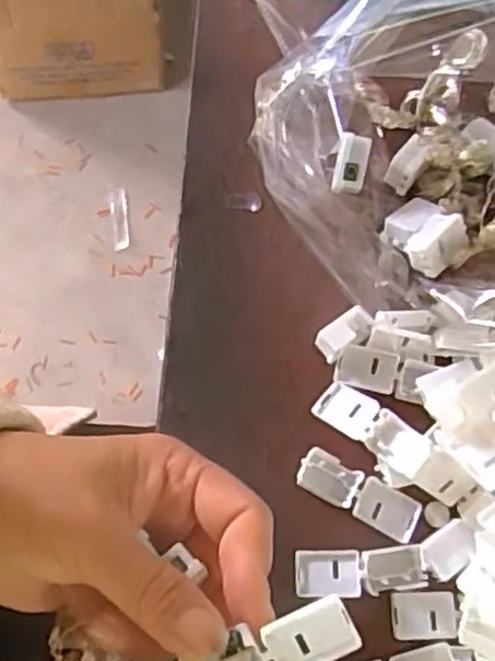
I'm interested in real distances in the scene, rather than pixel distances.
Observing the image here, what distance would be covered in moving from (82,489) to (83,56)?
1.006 meters

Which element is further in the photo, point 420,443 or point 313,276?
point 313,276

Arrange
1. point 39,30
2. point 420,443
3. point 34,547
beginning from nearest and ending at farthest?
1. point 34,547
2. point 420,443
3. point 39,30

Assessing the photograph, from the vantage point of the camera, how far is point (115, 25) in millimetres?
1050

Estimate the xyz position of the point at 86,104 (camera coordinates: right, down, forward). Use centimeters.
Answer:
(-27.1, -38.0, 121.7)

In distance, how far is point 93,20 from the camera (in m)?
1.040

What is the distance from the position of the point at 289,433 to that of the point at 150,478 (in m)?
0.098

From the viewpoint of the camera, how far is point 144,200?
1.173 metres

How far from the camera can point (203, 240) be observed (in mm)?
361

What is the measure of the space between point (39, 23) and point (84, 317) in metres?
0.427

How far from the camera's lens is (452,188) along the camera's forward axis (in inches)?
14.47

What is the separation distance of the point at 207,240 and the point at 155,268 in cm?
78.6

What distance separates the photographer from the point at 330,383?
0.345 metres

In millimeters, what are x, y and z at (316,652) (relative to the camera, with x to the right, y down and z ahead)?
(21, 101, 226)

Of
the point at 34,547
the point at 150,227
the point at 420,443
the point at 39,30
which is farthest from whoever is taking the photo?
the point at 150,227

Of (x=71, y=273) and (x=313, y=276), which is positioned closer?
(x=313, y=276)

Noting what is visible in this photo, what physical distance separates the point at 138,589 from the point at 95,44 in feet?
3.326

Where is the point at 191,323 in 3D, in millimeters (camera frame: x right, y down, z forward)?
(-27, -3, 349)

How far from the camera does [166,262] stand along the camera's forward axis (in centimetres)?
114.0

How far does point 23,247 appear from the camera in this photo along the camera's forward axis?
111.3cm

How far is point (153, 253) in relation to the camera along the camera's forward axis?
114.1 centimetres

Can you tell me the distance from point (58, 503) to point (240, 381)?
12.7cm

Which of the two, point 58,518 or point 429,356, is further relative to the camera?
point 429,356
